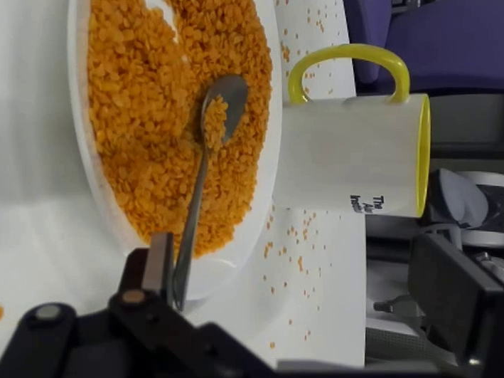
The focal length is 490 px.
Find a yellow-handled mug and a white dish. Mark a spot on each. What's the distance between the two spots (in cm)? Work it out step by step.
Yellow-handled mug: pixel (355, 141), depth: about 30.2 cm
White dish: pixel (217, 267), depth: about 23.6 cm
Gap in the image plane: about 11.2 cm
Depth gap = 30.2 - 23.6 = 6.6 cm
Straight-line distance = sqrt(gap in the image plane^2 + depth gap^2) = sqrt(11.2^2 + 6.6^2) = 13.0 cm
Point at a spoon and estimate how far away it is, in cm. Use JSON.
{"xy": [229, 85], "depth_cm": 23.6}
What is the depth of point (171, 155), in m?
0.202
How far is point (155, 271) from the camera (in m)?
0.130
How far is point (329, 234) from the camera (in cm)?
50.4
